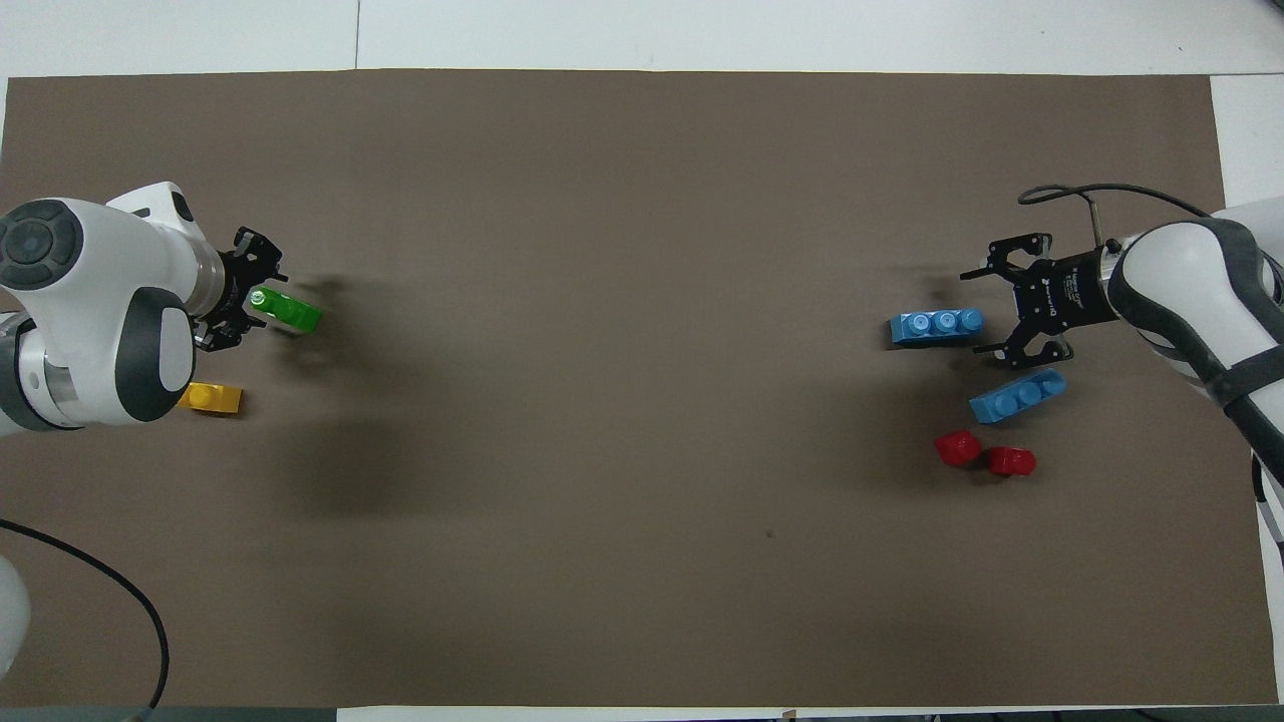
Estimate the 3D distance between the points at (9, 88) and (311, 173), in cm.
43.6
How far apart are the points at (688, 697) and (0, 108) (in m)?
1.17
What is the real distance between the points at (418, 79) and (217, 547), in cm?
63.6
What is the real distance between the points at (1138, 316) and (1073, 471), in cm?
38.6
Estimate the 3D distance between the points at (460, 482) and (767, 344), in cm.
41.5
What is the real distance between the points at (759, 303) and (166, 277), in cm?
62.2
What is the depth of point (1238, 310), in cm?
47.1
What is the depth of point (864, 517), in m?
0.84
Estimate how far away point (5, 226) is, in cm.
49.0
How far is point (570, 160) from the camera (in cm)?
88.8
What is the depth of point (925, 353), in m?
0.86
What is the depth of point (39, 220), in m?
0.49
